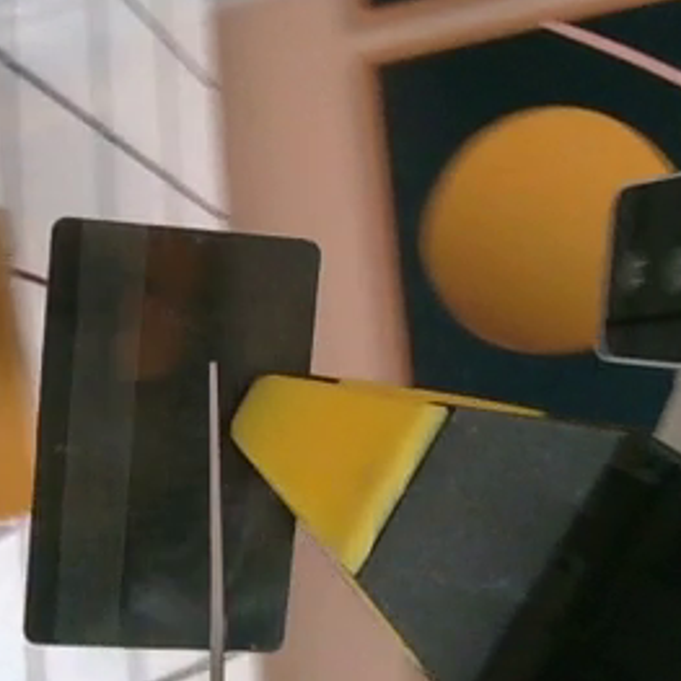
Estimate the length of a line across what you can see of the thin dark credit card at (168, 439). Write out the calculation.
Actual size ≈ 8.2 cm
Edges: (151, 644), (187, 232)
Size in pixels = √((187 - 151)² + (644 - 232)²) = 414 px
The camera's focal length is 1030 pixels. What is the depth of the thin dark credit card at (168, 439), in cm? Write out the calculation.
Distance from the camera = focal length · actual size / size in pixels = 1030 · 8.2 / 414 = 20.4 cm
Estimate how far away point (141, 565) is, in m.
0.203
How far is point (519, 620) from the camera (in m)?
0.193
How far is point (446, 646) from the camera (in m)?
0.192
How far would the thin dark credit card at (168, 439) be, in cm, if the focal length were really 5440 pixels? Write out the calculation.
Distance from the camera = focal length · actual size / size in pixels = 5440 · 8.2 / 414 = 107.7 cm
